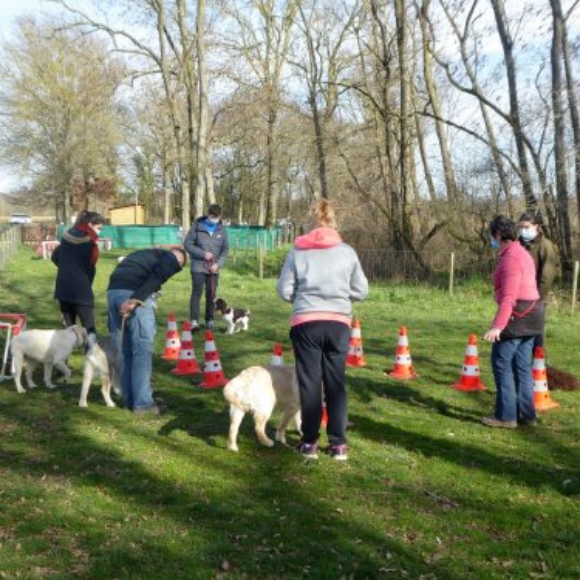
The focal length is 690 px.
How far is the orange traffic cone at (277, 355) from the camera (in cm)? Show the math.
Edge pixels: (276, 342), (276, 365)
Physical size ≈ 21.4 cm
Size in the image = 365 - 342 = 23 px
Depth = focal length × physical size / size in the image = 690 × 21.4 / 23 = 642.0 cm
